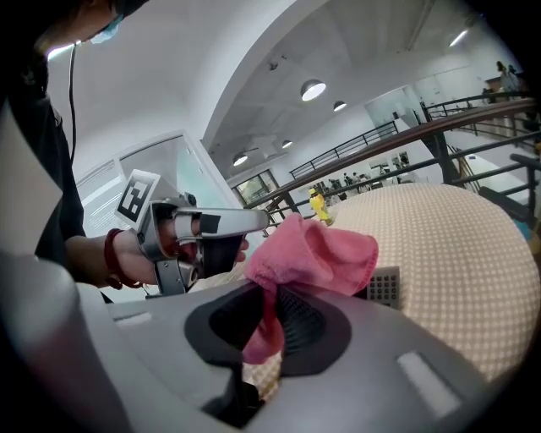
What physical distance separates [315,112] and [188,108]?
19.851 ft

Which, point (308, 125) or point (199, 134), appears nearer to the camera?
point (199, 134)

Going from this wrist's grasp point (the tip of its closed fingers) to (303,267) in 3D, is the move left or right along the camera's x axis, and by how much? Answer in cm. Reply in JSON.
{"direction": "right", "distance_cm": 3.0}

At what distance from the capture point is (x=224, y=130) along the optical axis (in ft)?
13.41

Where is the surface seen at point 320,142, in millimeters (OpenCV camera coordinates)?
(2737, -4080, 6403)

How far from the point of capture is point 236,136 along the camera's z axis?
477.8 cm

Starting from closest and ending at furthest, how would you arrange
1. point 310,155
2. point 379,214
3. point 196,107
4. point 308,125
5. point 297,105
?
point 379,214
point 196,107
point 297,105
point 308,125
point 310,155

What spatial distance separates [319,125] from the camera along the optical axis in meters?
5.83

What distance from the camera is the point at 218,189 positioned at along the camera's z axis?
1.82 metres

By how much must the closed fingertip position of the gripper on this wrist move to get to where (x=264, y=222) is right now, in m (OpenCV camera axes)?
(-0.003, -0.043, 0.050)

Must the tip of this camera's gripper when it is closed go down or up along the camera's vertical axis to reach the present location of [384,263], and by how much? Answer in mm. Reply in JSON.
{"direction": "down", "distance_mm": 90}

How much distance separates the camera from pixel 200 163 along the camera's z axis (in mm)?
1695

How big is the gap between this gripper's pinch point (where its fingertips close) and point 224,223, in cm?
7.2

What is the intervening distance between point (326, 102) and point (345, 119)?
1.38 m

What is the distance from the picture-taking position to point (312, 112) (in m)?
5.27

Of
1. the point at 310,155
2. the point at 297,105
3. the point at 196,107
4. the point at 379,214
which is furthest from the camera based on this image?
the point at 310,155

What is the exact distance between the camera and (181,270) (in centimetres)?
13.1

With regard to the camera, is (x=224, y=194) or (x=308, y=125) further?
(x=308, y=125)

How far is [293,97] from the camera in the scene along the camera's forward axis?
4062mm

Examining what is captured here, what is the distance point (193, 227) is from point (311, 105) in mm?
7309

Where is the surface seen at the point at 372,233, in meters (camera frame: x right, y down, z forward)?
(0.390, 0.074, 0.422)

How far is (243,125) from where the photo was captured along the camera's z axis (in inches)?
175.22

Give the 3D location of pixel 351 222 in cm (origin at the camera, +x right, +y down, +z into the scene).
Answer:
(39.2, 4.0, 57.7)

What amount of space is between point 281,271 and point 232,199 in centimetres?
195.6

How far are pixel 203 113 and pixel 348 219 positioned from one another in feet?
7.18

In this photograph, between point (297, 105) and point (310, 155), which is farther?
point (310, 155)

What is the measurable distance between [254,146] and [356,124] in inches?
206.43
